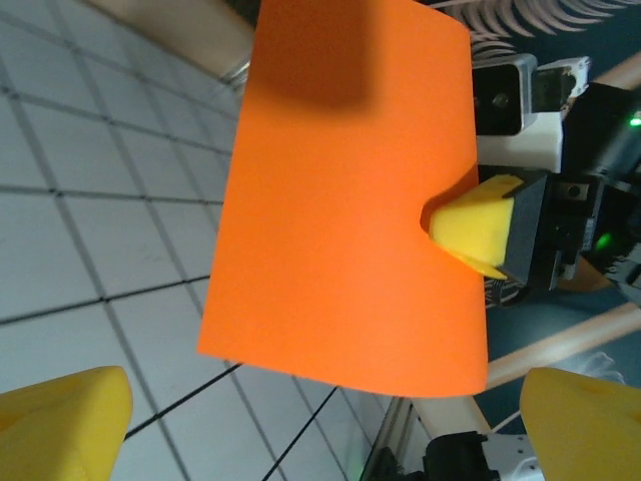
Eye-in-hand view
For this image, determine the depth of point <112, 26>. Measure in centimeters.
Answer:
54.3
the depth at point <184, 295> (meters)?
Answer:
0.393
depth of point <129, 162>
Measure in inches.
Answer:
16.8
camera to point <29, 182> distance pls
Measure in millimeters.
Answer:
309
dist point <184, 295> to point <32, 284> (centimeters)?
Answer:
14.1
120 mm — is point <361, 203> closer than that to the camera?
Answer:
No
